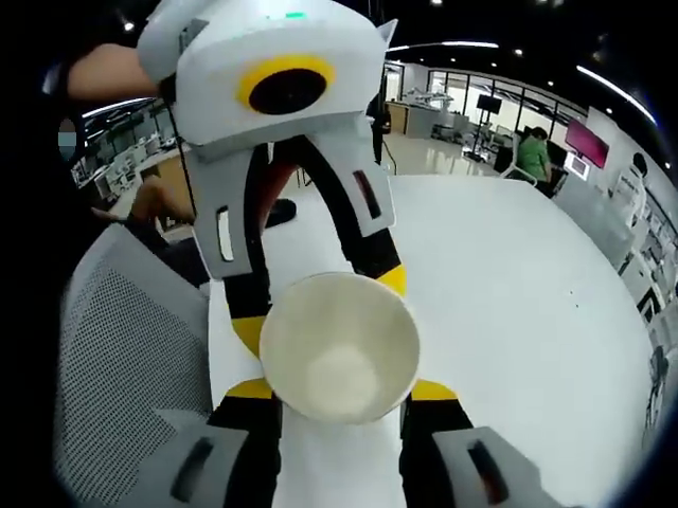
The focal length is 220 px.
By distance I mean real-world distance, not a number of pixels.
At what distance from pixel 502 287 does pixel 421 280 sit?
0.146 meters

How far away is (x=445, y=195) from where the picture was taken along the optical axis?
48.0 cm

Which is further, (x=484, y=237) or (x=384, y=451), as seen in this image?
(x=484, y=237)

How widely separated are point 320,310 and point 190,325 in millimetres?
222

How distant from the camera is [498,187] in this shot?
1.901 ft

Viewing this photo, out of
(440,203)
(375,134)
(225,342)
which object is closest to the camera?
(225,342)

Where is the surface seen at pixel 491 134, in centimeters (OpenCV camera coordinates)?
(311.8, -283.6, 316.8)

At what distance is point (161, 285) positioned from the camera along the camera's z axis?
8.37 inches

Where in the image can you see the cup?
[339, 347]

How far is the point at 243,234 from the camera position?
10.2 centimetres

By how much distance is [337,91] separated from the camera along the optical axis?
6.6 centimetres

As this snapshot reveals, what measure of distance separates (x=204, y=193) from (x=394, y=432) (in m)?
0.234

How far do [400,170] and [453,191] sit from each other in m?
2.261

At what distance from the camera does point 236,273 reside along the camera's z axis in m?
0.108

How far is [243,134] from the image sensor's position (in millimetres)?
75

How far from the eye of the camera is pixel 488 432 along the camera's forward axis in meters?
0.047

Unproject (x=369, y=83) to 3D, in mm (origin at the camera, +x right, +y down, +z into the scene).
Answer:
(12, -76, 65)

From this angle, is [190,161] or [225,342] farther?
[225,342]
